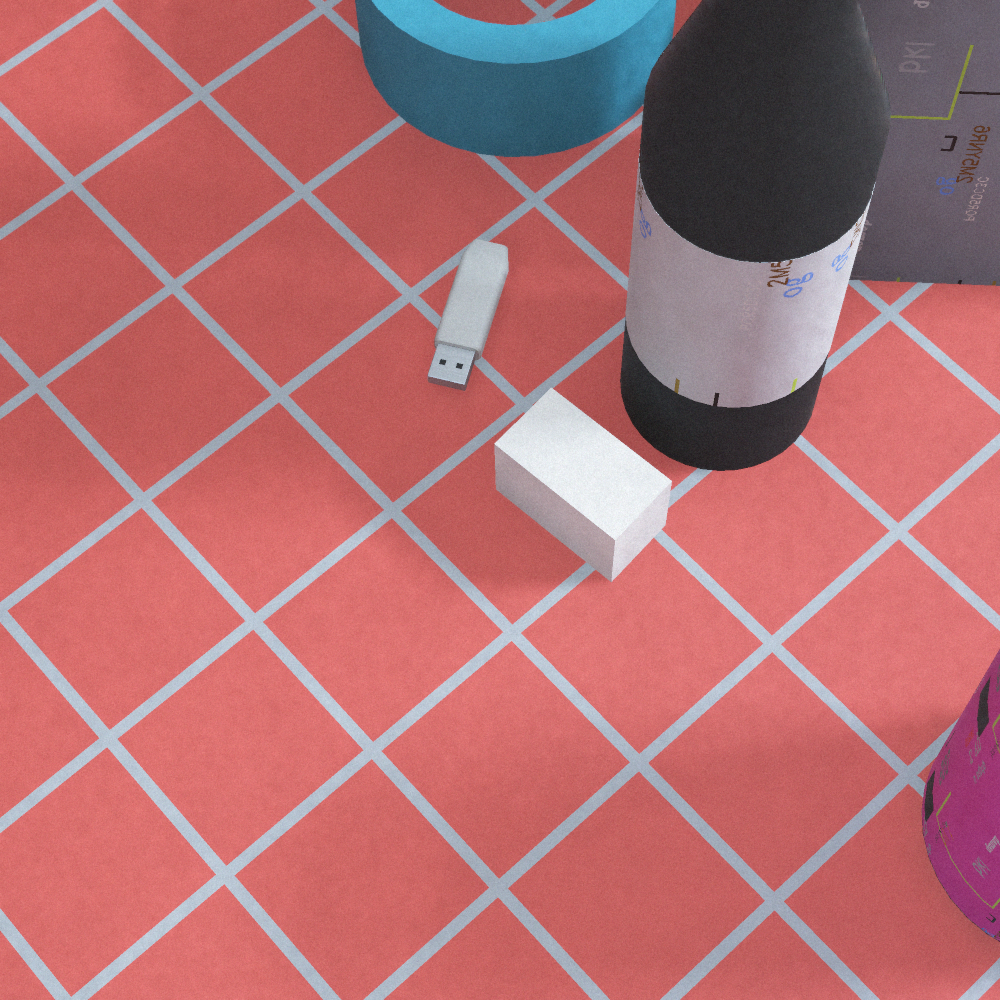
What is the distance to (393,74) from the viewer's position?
0.63 metres

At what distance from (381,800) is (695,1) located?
296mm

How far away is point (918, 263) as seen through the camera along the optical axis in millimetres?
610

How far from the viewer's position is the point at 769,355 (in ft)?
1.75

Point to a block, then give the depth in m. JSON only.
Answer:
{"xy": [581, 484], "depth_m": 0.559}

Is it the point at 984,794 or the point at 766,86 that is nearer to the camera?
the point at 766,86

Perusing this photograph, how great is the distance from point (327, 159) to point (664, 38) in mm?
116

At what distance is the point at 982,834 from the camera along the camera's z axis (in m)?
0.49

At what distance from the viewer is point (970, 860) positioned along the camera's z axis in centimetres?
50.3

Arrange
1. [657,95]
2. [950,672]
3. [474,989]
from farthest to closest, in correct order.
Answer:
[950,672] > [474,989] > [657,95]

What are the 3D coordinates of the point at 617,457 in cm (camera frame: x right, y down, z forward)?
(3.3, -1.2, 56.2)

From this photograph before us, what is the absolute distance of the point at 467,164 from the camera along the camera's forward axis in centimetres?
64.3

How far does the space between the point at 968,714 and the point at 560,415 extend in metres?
0.15

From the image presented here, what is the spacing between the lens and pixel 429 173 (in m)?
0.64

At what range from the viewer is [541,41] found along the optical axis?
604 millimetres

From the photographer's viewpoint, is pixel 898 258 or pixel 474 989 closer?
pixel 474 989

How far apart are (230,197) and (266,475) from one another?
0.10m

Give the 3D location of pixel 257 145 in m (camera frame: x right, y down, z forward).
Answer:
(-0.079, -0.116, 0.647)
